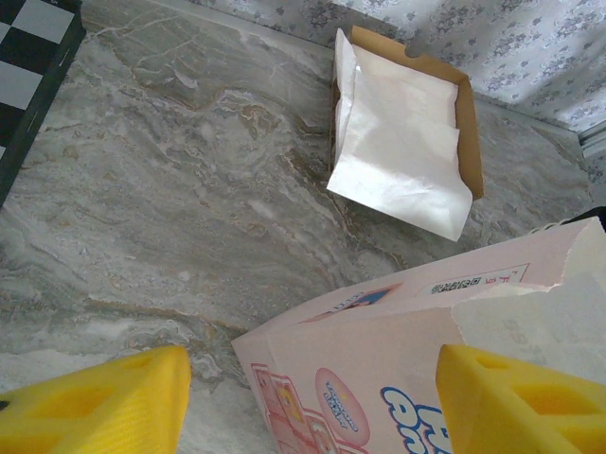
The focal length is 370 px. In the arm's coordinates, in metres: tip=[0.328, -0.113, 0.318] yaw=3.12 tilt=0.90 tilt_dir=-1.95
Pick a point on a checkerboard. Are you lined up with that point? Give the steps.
Checkerboard: pixel (41, 30)
Spot straight below the gripper: (184, 370)
Offset right in the image ≈ -0.175 m
Offset up in the image ≈ 0.302 m
Image right, in the arm's axes = (cos(yaw), sin(yaw)) = (cos(3.12), sin(3.12)) = (-1.000, 0.022)
Image up, in the arm's axes = (-sin(yaw), cos(yaw)) = (-0.022, -1.000)
Move = offset right × image right + offset up × image up = -0.175 × (-1.000, 0.022) + 0.302 × (-0.022, -1.000) = (0.168, -0.306) m
New position = tip + move = (0.328, -0.113) + (0.168, -0.306) = (0.496, -0.419) m
Distance to move = √(0.168² + (-0.306)²) = 0.349 m
Lined up (within 0.02 m)? 0.349 ≥ 0.02, so no
